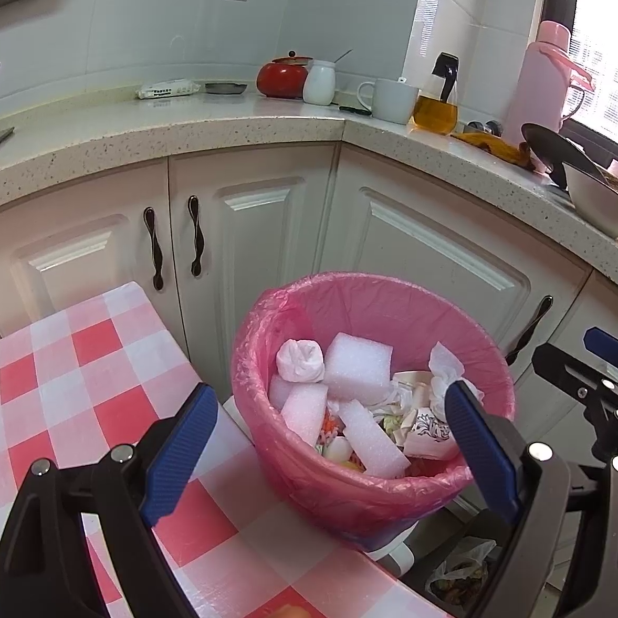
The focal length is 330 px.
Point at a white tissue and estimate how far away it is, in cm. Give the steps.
Pixel: (299, 357)
Edges: (300, 340), (300, 382)
Span in pixels = 382 - 340 = 42 px
Actual span ≈ 4.1 cm
Distance = focal length * actual span / span in pixels = 330 * 4.1 / 42 = 32.2 cm
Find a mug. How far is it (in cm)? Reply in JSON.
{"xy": [392, 104], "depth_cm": 54.1}
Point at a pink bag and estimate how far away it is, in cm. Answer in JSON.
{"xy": [363, 509], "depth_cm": 18.1}
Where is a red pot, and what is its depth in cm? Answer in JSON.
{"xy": [281, 77], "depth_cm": 65.5}
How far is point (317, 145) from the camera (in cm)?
48.9
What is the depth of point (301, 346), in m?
0.317
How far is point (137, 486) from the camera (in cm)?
6.2
